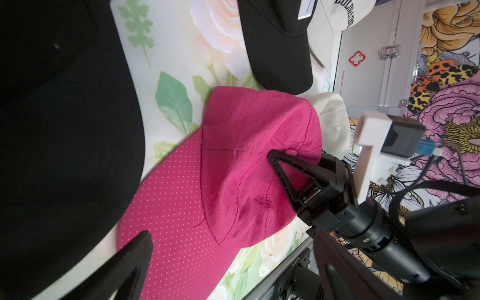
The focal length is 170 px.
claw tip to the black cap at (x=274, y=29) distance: 0.225 meters
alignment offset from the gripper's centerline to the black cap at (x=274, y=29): right by 0.050 meters; up by 0.114 meters
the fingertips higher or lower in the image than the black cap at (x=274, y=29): lower
